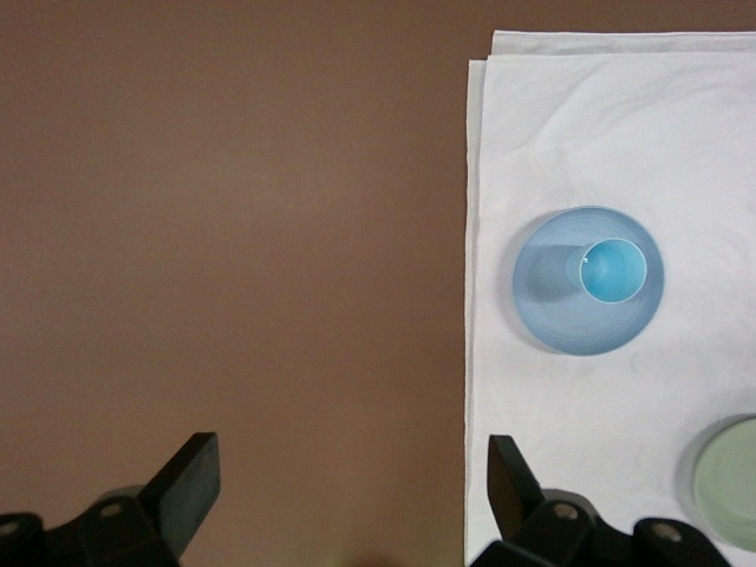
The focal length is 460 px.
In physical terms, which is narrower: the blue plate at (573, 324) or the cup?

the cup

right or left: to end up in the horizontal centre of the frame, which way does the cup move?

left

